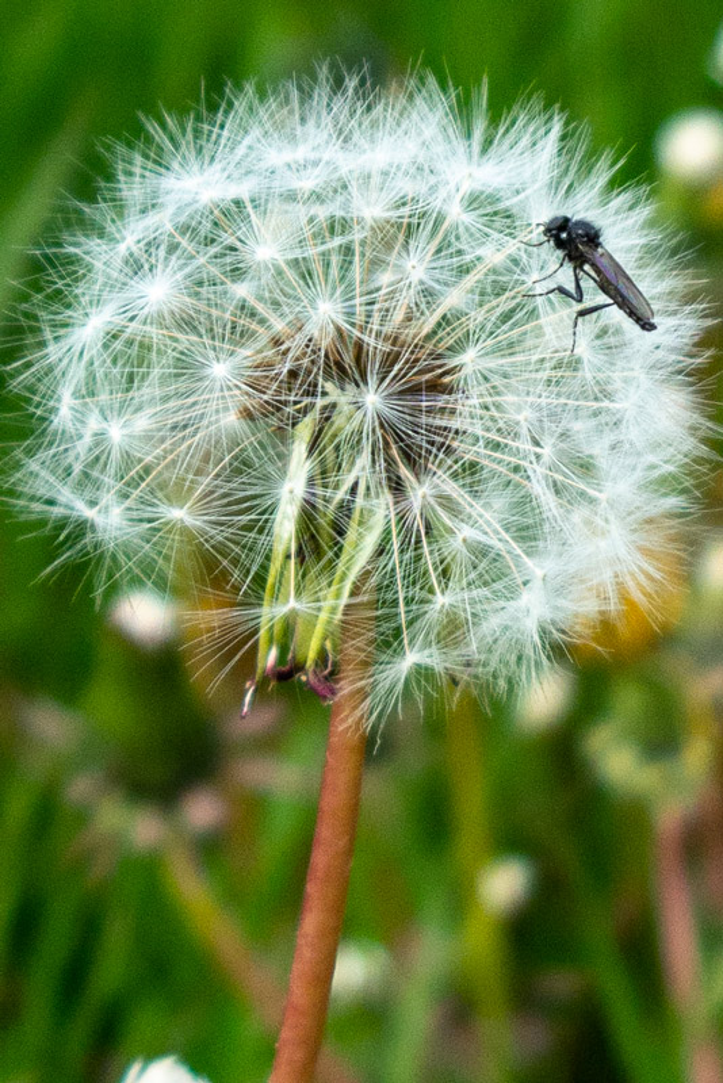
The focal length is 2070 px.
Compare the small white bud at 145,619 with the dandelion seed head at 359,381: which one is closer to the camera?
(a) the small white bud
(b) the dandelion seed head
(b)
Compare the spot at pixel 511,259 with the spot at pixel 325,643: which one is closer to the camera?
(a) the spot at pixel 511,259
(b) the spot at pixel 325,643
(b)
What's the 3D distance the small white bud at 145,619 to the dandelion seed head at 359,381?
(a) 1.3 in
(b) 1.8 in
(b)
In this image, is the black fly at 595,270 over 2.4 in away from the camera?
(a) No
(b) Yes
(b)
